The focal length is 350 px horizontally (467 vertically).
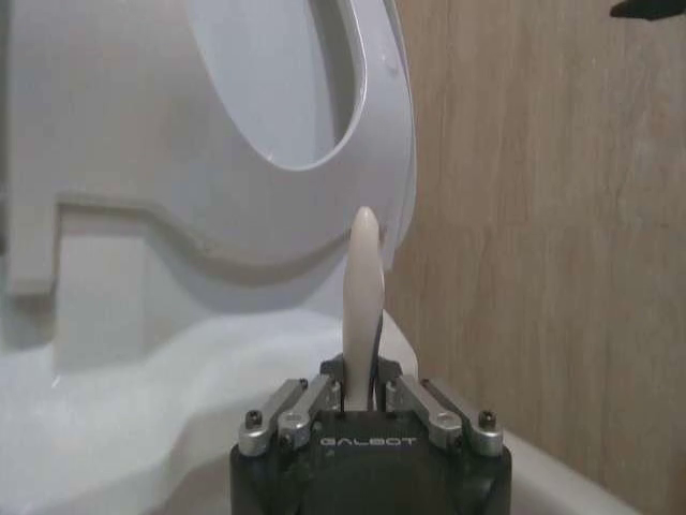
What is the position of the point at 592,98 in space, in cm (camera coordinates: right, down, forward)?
(40.3, -20.0, 56.4)

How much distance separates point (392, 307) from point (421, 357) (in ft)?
0.374

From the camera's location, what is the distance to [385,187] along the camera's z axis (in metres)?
0.412

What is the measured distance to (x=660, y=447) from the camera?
50.3cm

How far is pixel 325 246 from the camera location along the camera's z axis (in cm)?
36.7

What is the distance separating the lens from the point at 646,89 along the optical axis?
516 millimetres

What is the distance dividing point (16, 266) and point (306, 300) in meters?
0.232

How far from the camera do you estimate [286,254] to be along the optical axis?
0.336m

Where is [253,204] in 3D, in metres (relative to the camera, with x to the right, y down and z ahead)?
(-0.079, -0.036, 0.294)

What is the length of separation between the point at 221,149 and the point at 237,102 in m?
0.120

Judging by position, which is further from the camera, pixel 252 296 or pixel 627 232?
pixel 627 232

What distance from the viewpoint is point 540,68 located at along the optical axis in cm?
61.9

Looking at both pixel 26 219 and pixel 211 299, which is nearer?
pixel 26 219

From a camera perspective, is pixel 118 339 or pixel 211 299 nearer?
pixel 118 339

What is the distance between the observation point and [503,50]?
0.666m

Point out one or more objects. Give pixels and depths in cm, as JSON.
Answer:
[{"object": "raised seat", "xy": [214, 215], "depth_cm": 27.4}, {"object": "white handle", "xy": [362, 290], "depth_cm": 19.7}]

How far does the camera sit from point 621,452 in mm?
534

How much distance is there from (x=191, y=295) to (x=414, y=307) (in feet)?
1.931
